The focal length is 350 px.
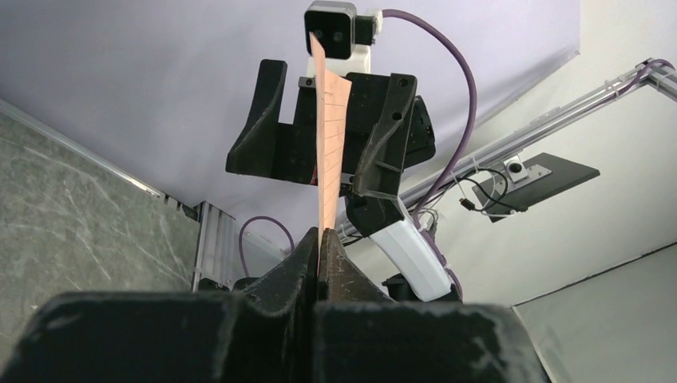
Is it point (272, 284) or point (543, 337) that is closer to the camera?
point (272, 284)

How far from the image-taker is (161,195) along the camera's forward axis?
0.700 meters

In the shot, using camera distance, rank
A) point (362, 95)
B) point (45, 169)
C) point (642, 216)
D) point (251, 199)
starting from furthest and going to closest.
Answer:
point (642, 216) → point (251, 199) → point (45, 169) → point (362, 95)

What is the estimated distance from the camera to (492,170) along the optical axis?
77.5 centimetres

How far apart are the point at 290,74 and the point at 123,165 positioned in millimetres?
374

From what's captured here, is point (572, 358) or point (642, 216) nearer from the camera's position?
point (642, 216)

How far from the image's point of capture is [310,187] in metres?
0.802

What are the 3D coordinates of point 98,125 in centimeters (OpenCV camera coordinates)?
(-41.8, -11.9, 59.7)

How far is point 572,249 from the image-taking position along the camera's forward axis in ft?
6.060

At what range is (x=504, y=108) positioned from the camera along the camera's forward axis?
0.828 meters

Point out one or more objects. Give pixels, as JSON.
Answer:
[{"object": "sheet", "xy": [330, 152]}]

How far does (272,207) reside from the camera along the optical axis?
0.832 meters

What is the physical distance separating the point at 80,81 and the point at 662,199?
2.246 metres

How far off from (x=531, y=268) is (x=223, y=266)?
6.000 feet

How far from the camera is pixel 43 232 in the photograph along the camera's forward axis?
0.462m

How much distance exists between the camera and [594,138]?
113.7 centimetres

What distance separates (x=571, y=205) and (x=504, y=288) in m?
0.800

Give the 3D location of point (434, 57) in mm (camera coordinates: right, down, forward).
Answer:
(188, -264, 666)
